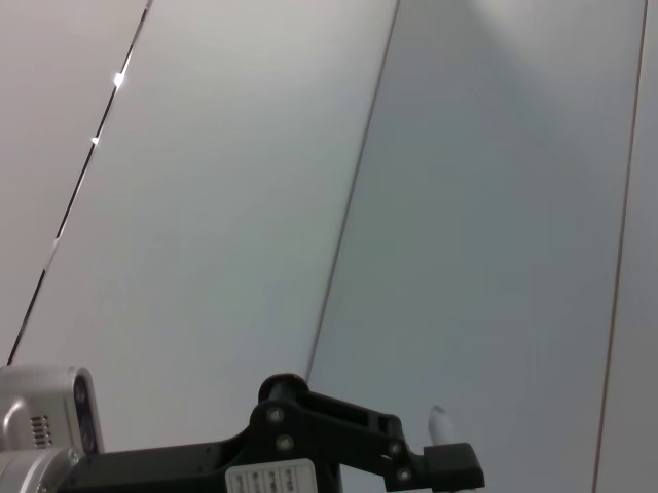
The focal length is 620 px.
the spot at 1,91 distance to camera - 0.69 meters.
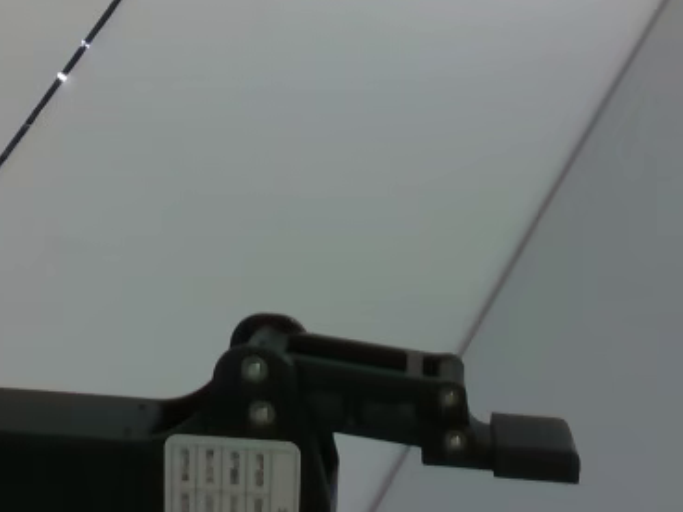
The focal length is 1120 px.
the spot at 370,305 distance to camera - 0.81 meters.
